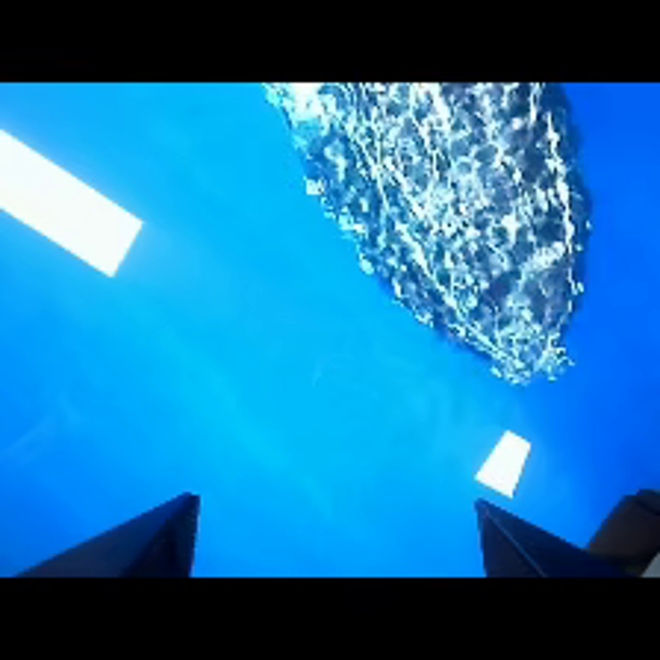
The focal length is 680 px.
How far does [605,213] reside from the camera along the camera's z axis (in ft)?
1.110

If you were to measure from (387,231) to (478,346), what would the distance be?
0.080 m

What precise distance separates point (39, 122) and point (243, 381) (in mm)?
162

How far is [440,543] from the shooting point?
39.9cm

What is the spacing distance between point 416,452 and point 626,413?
0.378 feet

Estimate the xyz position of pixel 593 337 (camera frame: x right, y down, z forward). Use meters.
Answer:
(0.163, -0.016, 0.359)

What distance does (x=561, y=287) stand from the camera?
0.351 m

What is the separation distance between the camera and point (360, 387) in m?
0.369

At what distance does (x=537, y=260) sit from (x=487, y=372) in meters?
0.064

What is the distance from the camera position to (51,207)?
336 millimetres

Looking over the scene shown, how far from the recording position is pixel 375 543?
0.399 m

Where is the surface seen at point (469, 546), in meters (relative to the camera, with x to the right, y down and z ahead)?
(0.108, 0.106, 0.399)

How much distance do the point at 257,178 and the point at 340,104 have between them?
0.052 m

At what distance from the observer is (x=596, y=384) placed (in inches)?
14.44

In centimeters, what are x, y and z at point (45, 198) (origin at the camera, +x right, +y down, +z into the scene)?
(-11.9, -8.4, 33.5)

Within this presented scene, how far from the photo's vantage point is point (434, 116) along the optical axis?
322 mm

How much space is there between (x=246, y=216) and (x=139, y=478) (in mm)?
159

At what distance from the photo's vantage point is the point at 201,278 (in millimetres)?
349
